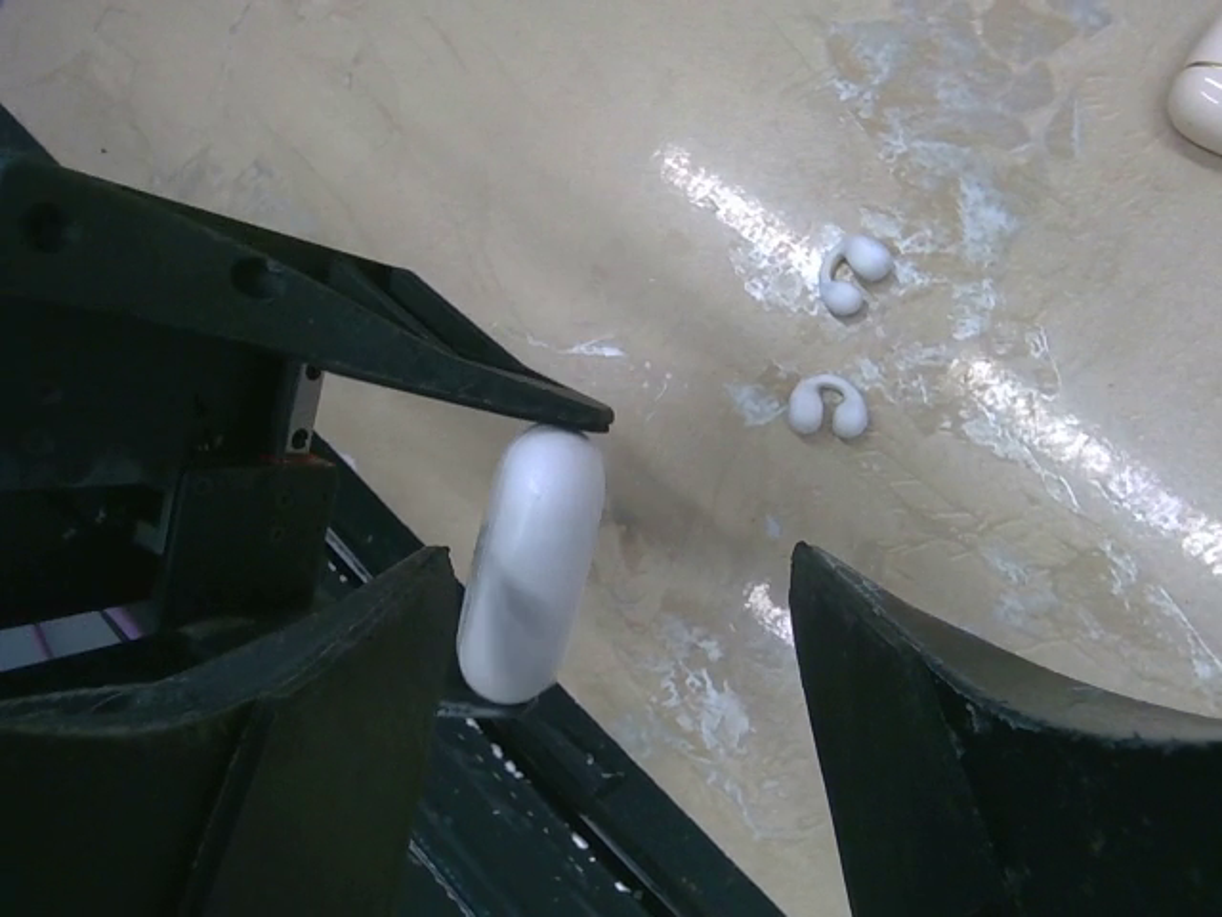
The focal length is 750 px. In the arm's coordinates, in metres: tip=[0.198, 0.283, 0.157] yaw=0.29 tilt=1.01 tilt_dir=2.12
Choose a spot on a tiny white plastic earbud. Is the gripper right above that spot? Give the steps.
Tiny white plastic earbud: pixel (850, 419)
Spot straight below the gripper: (769, 548)
Error right in the picture ≈ 0.032 m
Error up in the picture ≈ 0.046 m
Picture right, in the arm's axes = (cos(yaw), sin(yaw)) = (cos(0.29), sin(0.29)) = (0.958, 0.286)
Picture up, in the arm's axes = (-sin(yaw), cos(yaw)) = (-0.286, 0.958)
Move = error right · picture right + error up · picture up = 0.032 · (0.958, 0.286) + 0.046 · (-0.286, 0.958) = (0.018, 0.053) m
Target = tip + move = (0.198, 0.283) + (0.018, 0.053) = (0.216, 0.336) m
Distance to move = √(0.018² + 0.053²) = 0.056 m
Lined up (within 0.02 m)? 0.056 ≥ 0.02, so no
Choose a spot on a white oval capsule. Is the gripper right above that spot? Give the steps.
White oval capsule: pixel (531, 562)
Spot straight below the gripper: (769, 548)
Error right in the picture ≈ -0.025 m
Error up in the picture ≈ -0.001 m
Picture right, in the arm's axes = (cos(yaw), sin(yaw)) = (cos(0.29), sin(0.29)) = (0.958, 0.286)
Picture up, in the arm's axes = (-sin(yaw), cos(yaw)) = (-0.286, 0.958)
Move = error right · picture right + error up · picture up = -0.025 · (0.958, 0.286) + (-0.001) · (-0.286, 0.958) = (-0.024, -0.008) m
Target = tip + move = (0.198, 0.283) + (-0.024, -0.008) = (0.174, 0.275) m
Distance to move = √((-0.024)² + (-0.008)²) = 0.025 m
Lined up (within 0.02 m)? 0.025 ≥ 0.02, so no
